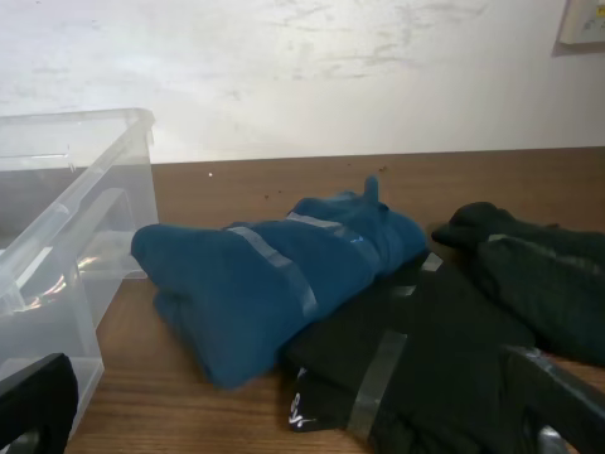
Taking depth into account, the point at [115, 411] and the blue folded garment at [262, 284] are 12.9 cm apart.
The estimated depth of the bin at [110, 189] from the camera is 31.2 cm.
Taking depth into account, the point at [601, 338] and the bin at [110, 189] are 35.7 cm apart.
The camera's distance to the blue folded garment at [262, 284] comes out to 26.0 cm.
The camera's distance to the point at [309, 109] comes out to 57.8 cm.
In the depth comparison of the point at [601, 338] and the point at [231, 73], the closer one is the point at [601, 338].
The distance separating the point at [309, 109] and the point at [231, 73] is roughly 11.8 cm.
